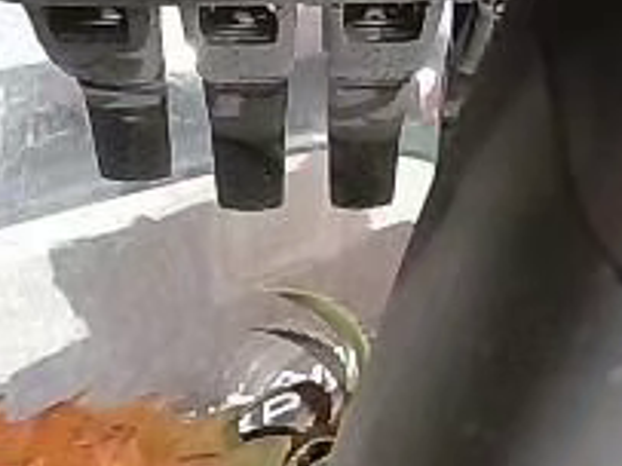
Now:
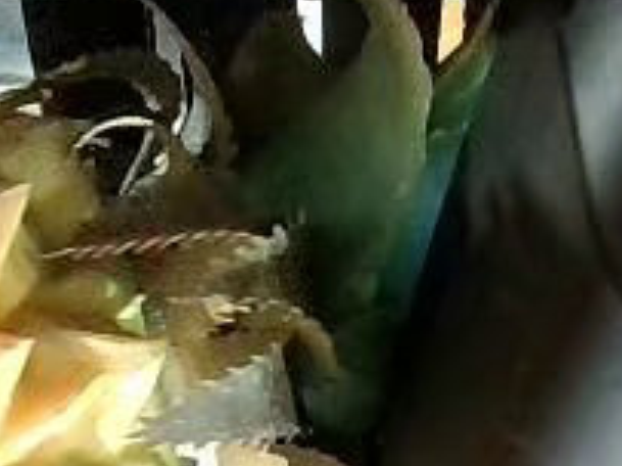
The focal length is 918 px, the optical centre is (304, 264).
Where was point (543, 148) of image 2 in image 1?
on the gripper
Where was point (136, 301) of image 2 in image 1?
moved
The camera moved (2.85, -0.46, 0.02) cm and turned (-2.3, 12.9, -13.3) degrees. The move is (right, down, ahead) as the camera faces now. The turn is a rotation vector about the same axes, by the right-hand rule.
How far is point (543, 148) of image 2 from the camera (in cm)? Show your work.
In image 1: it moves with the camera, so can't triangulate
Depth by eye: about 5.6 cm
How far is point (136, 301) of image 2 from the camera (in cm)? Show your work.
In image 1: it moved, so can't triangulate
Depth by eye: about 7.7 cm
